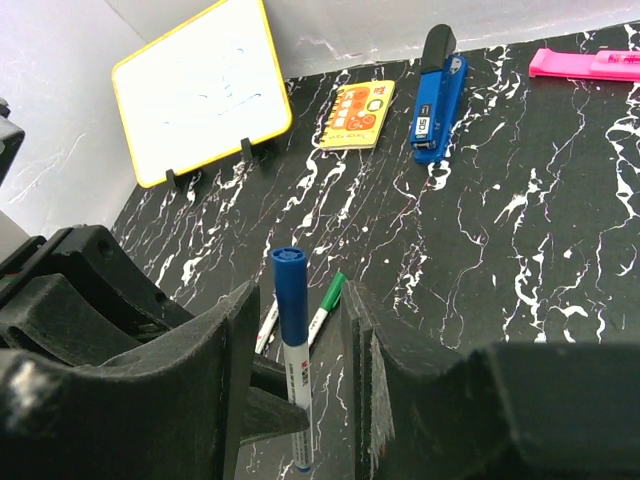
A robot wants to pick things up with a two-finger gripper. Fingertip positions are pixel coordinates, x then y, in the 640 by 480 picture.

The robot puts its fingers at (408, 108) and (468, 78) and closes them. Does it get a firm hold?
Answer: Yes

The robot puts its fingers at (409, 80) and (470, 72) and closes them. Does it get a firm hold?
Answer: Yes

